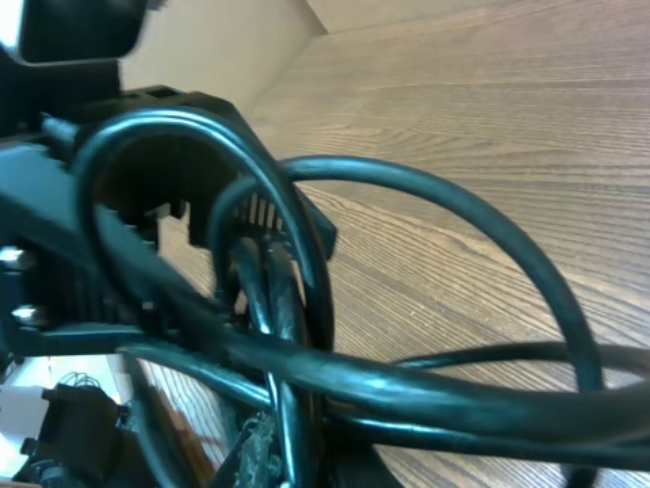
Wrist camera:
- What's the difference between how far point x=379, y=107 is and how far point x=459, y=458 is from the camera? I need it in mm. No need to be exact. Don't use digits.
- Three hundred fifty-seven millimetres.
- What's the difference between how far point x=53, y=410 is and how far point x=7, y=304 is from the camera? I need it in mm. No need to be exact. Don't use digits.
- Two hundred sixty-two millimetres.
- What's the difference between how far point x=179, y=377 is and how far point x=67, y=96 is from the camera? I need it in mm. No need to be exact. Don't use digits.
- Four hundred forty-six millimetres.
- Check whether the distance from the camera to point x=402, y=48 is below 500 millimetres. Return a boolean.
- False
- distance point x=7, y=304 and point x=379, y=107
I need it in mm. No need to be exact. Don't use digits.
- Six hundred thirty millimetres.
